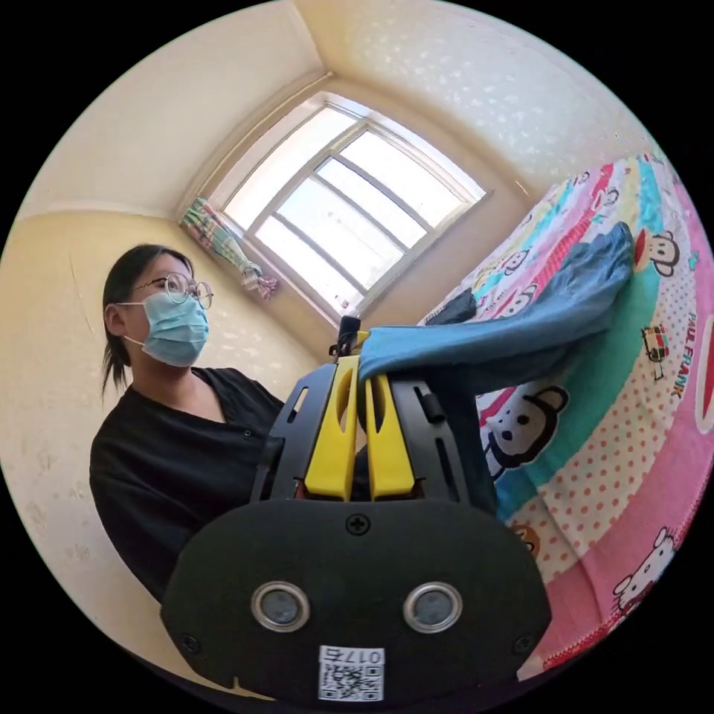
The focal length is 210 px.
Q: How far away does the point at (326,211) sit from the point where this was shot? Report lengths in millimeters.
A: That's 1483 millimeters.
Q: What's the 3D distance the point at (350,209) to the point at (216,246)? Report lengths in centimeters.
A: ~118.9 centimeters
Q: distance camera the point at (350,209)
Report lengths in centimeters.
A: Close to 144.8 centimeters.
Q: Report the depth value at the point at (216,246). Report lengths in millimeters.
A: Estimated at 1390 millimeters.
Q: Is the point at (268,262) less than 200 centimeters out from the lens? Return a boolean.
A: True
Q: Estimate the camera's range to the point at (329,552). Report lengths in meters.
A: That's 0.038 meters.
